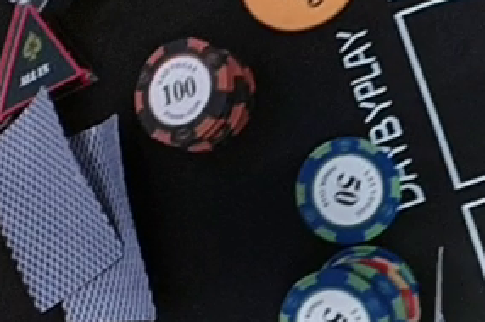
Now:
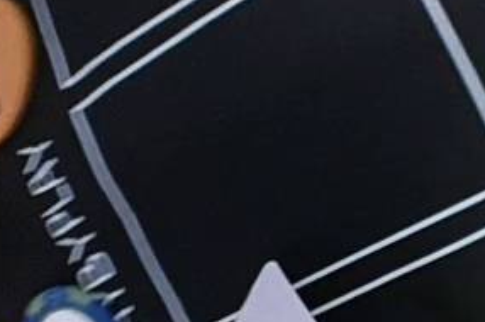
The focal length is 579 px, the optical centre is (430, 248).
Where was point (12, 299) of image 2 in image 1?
[299, 142]
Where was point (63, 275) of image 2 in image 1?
[357, 129]
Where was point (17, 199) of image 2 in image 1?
[324, 68]
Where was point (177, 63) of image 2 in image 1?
[483, 1]
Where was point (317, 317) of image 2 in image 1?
out of view
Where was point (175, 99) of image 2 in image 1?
[479, 23]
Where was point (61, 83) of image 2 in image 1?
out of view
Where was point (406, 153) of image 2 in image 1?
out of view
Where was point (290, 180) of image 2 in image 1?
out of view
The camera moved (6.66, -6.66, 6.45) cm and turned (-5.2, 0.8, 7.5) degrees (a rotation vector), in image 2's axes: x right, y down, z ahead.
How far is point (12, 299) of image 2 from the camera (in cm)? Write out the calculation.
Same point in image 1: (299, 142)
Lens distortion: too large to triangulate
Depth by eye: about 14.5 cm
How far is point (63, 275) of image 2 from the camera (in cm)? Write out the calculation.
Same point in image 1: (357, 129)
Lens distortion: too large to triangulate
Depth by eye: about 14.2 cm
